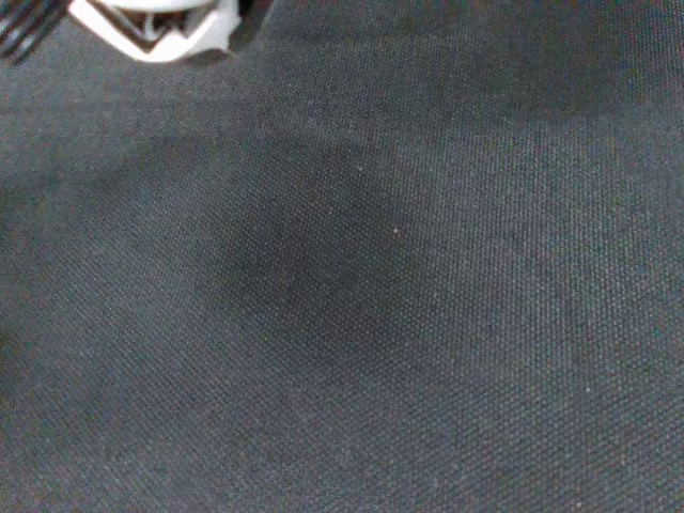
<question>Measure pixel (238, 169) to pixel (219, 279), straight line.
a. 43 millimeters b. 25 millimeters</question>
<answer>b</answer>
<question>Estimate depth: pixel (331, 264).
a. 204 millimeters b. 117 millimeters</question>
<answer>b</answer>
<question>Which one is less deep in the scene, pixel (293, 307) or pixel (173, 154)?
a. pixel (173, 154) b. pixel (293, 307)</question>
<answer>b</answer>
<question>i need the depth for pixel (238, 169)
a. 212 millimeters b. 342 millimeters c. 81 millimeters d. 131 millimeters</question>
<answer>d</answer>
<question>Report the point-to-point distance between pixel (91, 56) and pixel (173, 154).
a. 40 millimeters b. 20 millimeters</question>
<answer>a</answer>
<question>Report the point-to-point distance between pixel (293, 307) and pixel (331, 264). Measure in mm. No need to be exact.</question>
<answer>10 millimeters</answer>
<question>Am I right that pixel (219, 279) is closer to the camera than pixel (91, 56), or not?
a. No b. Yes</question>
<answer>b</answer>
<question>How far away does pixel (39, 145) sit from the point where this was shot?
a. 406 millimeters b. 242 millimeters c. 682 millimeters d. 144 millimeters</question>
<answer>d</answer>
